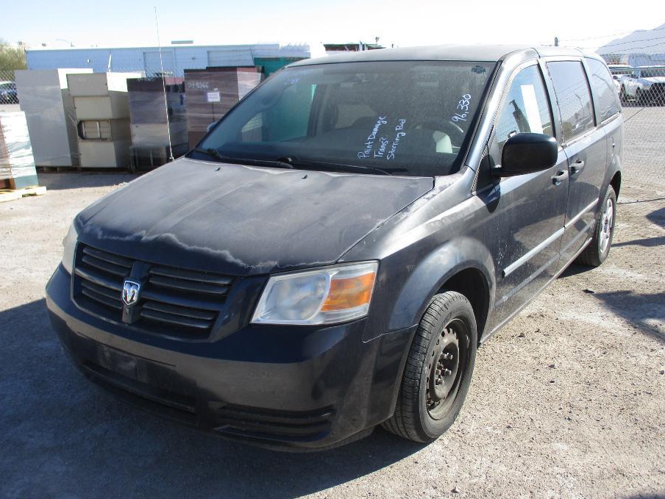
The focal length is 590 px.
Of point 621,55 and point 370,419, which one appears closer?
point 370,419

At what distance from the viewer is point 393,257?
242 cm

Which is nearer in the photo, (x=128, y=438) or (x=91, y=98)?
(x=128, y=438)

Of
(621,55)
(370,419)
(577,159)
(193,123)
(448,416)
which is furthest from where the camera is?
(621,55)

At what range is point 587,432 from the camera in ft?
9.83

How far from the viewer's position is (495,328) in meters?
3.36

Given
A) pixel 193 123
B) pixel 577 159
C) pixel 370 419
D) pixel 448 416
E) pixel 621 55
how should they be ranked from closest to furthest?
pixel 370 419 < pixel 448 416 < pixel 577 159 < pixel 193 123 < pixel 621 55

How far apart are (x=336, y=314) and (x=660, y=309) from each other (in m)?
3.36

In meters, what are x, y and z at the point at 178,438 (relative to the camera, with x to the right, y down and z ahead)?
(-0.78, 0.95, 2.97)

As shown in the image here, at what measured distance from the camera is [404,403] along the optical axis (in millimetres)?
2603

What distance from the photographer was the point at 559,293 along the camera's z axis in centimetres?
493

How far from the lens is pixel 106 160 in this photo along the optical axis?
10.7 m

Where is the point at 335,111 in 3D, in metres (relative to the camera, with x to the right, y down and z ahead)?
(0.02, -0.84, 3.58)

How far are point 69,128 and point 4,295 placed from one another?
675cm

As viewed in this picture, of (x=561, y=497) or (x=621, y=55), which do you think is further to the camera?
(x=621, y=55)

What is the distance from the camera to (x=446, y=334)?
9.26 ft

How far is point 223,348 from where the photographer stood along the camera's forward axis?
7.40 ft

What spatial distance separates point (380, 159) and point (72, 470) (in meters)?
2.12

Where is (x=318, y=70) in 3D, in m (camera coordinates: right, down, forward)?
(-0.09, -1.19, 3.94)

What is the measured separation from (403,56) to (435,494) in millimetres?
2552

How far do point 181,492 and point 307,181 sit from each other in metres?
1.56

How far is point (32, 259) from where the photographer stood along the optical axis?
5.88 m

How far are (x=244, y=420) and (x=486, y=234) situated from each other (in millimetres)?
1519
